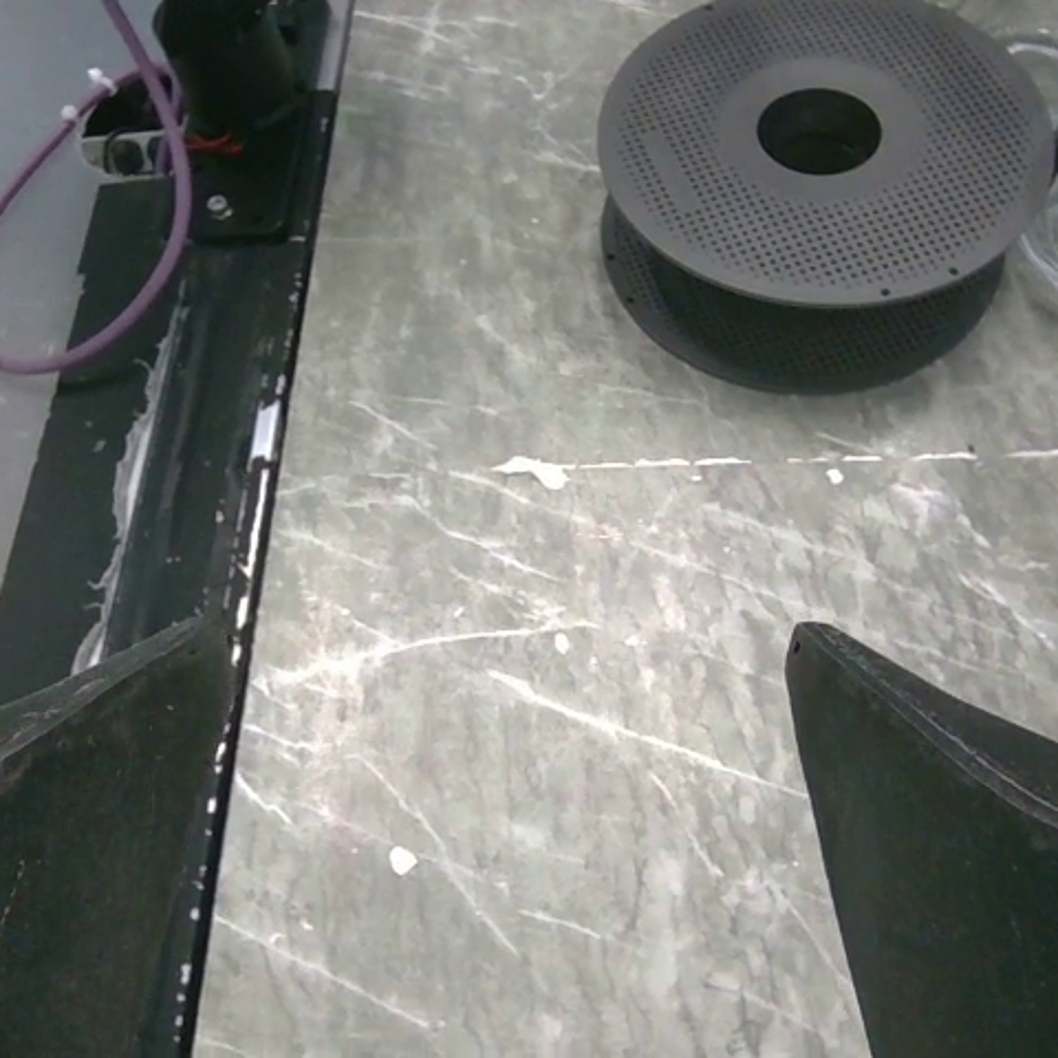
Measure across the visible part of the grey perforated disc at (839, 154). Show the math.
Actual size ≈ 19.4 cm
Edges: (600, 154), (1050, 154)
Size in the image = 1050 - 600 = 450 px
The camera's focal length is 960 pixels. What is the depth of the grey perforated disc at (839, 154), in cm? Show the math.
Distance from the camera = focal length · actual size / size in the image = 960 · 19.4 / 450 = 41.4 cm
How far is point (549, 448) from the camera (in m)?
0.444
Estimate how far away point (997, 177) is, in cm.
40.5
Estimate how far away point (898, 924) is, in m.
0.102
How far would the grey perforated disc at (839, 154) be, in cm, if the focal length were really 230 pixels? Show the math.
Distance from the camera = focal length · actual size / size in the image = 230 · 19.4 / 450 = 9.9 cm
